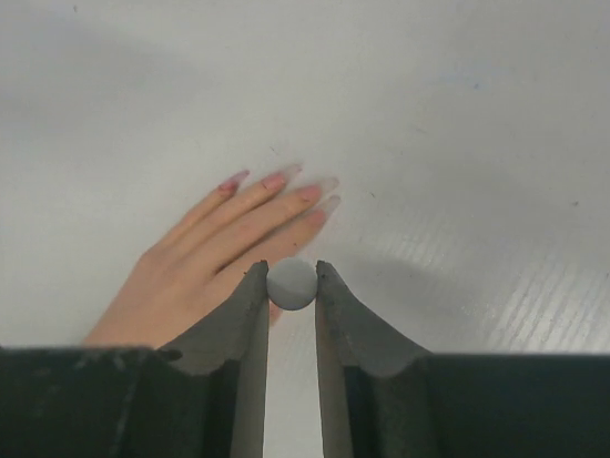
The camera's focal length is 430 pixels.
**Question:** Next, the distance between point 343,173 and point 48,209. Report lengths in cm.
**Answer:** 23.9 cm

**Question:** Tell me how far it is between point 242,252 and point 272,393. Report lengths in cm.
**Answer:** 8.5 cm

**Question:** Who's farther from the camera here, point 526,140 or point 321,156?
**Answer:** point 321,156

**Question:** i need the depth for point 48,209
Report lengths in cm.
**Answer:** 33.4 cm

